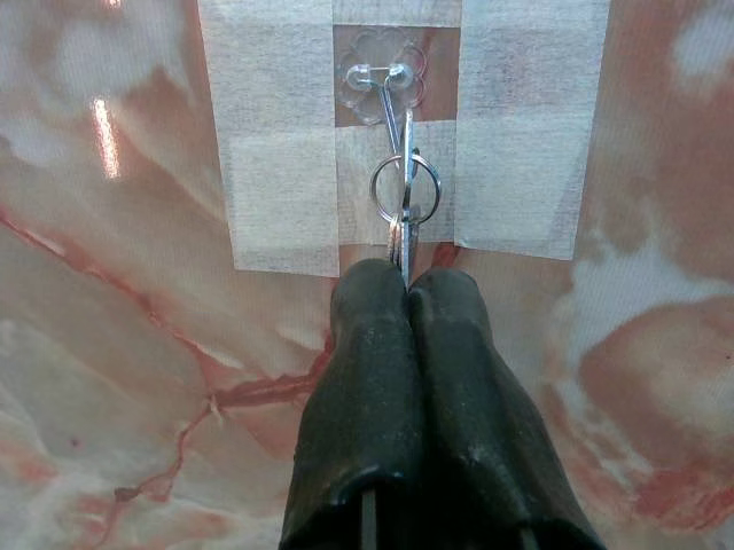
> From where this photo was taken, how far away is the keys at <403, 235>? (in millimeters) Leave out the unit.
128
> Next: the spot at pixel <153, 455> or the spot at pixel <604, 262>, which is closer to the camera?
spot at pixel <604, 262>
> What's the spatial distance between the keys at <403, 235> and the spot at pixel <41, 380>? (in millimeters) Leave out the unit.
147
> Distance of the spot at pixel <41, 380> from the lens? (in millimeters) Leave out the unit.
172
> Figure out whether the spot at pixel <637, 18> or the spot at pixel <543, 354> is nearer the camera.
spot at pixel <637, 18>
> How far is it from the spot at pixel <543, 354> over to the spot at pixel <225, 38>? (in millimeters) Leave out the unit.
124
> What distance separates the spot at pixel <82, 482> from the camera? (in millimeters) Leave out the unit.
199
